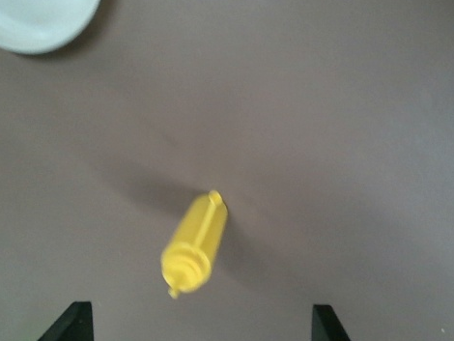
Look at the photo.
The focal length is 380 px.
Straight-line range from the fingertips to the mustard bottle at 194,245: 198 millimeters.
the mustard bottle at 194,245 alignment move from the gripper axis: Left: 22 millimeters and down: 30 millimeters.
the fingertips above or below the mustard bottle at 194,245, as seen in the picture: Below.
